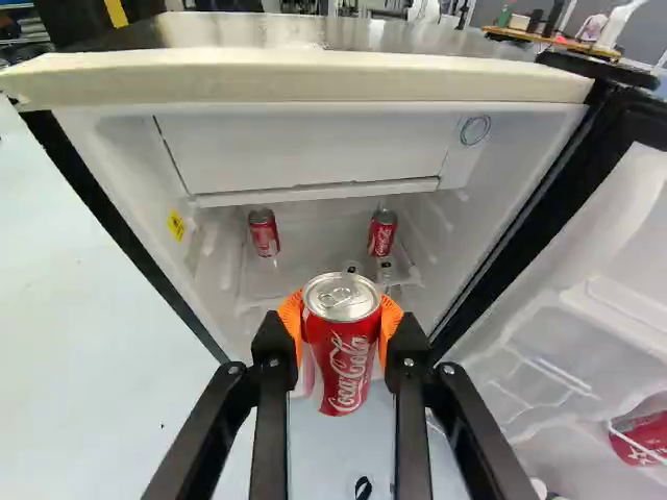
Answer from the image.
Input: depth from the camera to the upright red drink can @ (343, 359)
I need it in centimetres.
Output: About 16.0 centimeters
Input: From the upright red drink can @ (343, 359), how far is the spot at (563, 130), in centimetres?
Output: About 29.8 centimeters
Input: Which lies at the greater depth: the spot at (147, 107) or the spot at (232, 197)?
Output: The spot at (232, 197)
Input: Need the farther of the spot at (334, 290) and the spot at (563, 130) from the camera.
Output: The spot at (563, 130)
